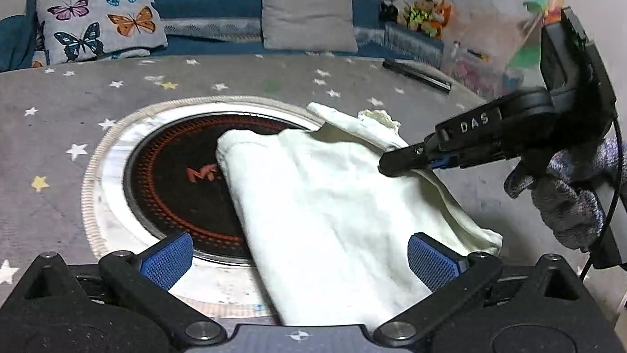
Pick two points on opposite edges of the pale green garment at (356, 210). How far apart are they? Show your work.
Physical size ≈ 14.7 cm
Edge pixels: (249, 248), (440, 181)
Size in the image = √((440 − 249)² + (248 − 181)²) = 202 px
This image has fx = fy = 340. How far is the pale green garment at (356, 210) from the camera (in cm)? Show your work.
Depth = focal length × physical size ÷ size in the image = 340 × 14.7 ÷ 202 = 24.7 cm
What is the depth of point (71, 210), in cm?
23.2
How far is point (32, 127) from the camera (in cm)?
31.0
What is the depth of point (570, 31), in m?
0.16
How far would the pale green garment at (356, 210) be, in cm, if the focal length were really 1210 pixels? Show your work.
Depth = focal length × physical size ÷ size in the image = 1210 × 14.7 ÷ 202 = 88.1 cm
